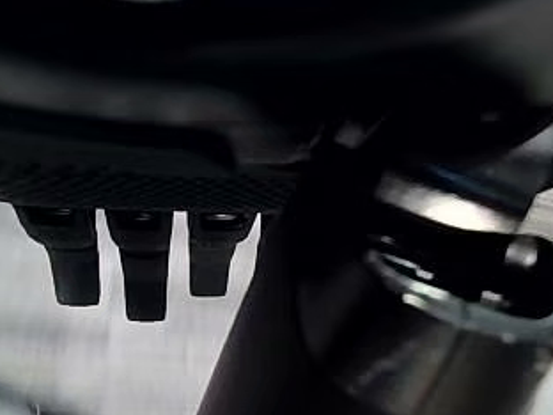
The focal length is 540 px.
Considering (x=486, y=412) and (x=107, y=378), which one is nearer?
(x=486, y=412)

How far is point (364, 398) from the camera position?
0.066 metres

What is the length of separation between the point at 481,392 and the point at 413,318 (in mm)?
13

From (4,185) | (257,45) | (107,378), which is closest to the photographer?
(257,45)

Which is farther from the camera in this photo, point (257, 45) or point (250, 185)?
point (250, 185)

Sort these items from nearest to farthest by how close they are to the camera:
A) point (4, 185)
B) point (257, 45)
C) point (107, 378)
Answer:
point (257, 45), point (4, 185), point (107, 378)

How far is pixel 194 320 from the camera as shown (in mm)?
581

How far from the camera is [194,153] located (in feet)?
0.222

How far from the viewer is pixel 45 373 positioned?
0.501 metres

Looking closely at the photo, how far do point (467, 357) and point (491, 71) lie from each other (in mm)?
31

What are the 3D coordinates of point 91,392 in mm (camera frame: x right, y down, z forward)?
(-191, 189, 515)

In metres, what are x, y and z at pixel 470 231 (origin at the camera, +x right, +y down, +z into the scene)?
(0.023, 0.003, 0.069)

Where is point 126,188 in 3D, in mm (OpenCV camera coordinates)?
(-23, -3, 81)

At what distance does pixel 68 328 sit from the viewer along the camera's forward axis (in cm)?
52.2

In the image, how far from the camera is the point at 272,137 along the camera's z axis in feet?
0.222

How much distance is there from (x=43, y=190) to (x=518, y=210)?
0.065 metres

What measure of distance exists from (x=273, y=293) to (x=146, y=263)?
0.085 m

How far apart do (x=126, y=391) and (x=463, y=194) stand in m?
0.532

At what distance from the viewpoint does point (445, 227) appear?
68 mm

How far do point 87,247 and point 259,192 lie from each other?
6.2 centimetres

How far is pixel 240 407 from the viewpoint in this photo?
0.078 m

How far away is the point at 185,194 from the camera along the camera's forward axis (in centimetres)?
8.2

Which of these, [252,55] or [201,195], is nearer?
[252,55]
